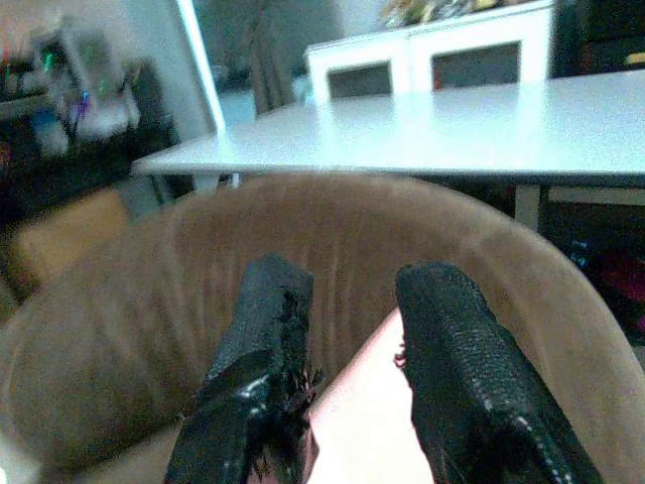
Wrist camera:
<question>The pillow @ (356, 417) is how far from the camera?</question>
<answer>30.7 cm</answer>
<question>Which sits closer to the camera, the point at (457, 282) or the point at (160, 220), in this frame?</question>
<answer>the point at (457, 282)</answer>
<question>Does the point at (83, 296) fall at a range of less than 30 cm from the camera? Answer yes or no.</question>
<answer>no</answer>
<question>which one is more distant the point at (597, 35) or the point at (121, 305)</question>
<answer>the point at (597, 35)</answer>
